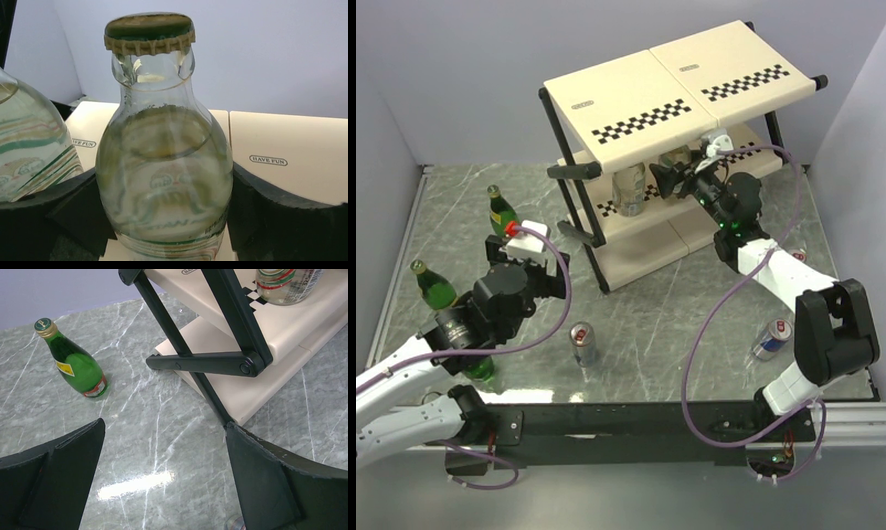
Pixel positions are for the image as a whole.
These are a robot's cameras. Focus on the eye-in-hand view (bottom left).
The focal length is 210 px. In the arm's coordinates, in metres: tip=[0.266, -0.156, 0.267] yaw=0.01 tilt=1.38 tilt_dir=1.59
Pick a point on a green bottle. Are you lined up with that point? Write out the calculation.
Green bottle: at (73, 361)
Going straight down, the gripper lands at: (176, 480)
Gap right in the picture ≈ -0.175 m
Gap up in the picture ≈ 0.178 m
Picture right, in the arm's axes = (cos(yaw), sin(yaw)) = (cos(0.01), sin(0.01)) = (1.000, 0.010)
Picture up, in the arm's axes = (-sin(yaw), cos(yaw)) = (-0.010, 1.000)
Move = gap right · picture right + gap up · picture up = -0.175 · (1.000, 0.010) + 0.178 · (-0.010, 1.000) = (-0.177, 0.176) m
Target = tip + move = (0.266, -0.156) + (-0.177, 0.176) = (0.089, 0.020) m
Distance to move = √((-0.177)² + 0.176²) = 0.250 m
Lined up (within 0.02 m)? 0.250 ≥ 0.02, so no
